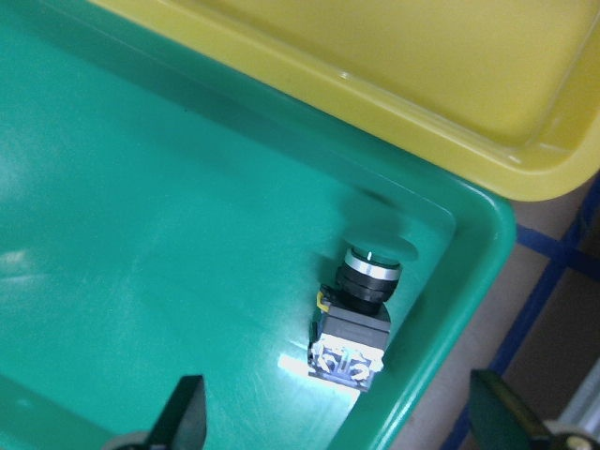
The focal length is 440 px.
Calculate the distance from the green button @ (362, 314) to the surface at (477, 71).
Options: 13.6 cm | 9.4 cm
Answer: 13.6 cm
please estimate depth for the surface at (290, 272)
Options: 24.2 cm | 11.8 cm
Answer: 24.2 cm
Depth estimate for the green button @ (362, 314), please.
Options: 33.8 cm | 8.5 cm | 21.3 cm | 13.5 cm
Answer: 21.3 cm
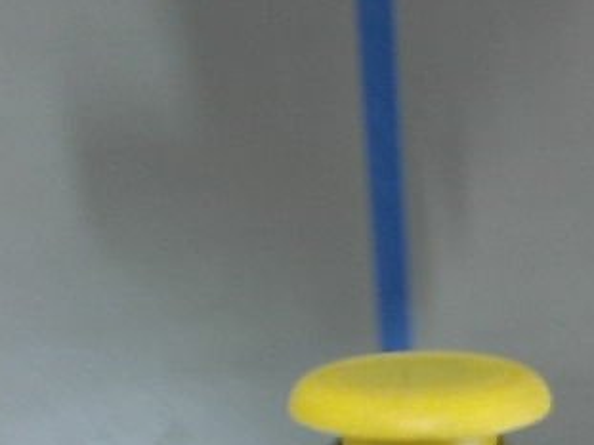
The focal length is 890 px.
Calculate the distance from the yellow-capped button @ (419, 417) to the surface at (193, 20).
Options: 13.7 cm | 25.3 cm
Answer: 13.7 cm
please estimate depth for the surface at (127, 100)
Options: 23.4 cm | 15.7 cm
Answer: 23.4 cm
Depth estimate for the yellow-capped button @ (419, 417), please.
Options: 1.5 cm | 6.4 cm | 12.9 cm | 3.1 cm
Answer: 12.9 cm
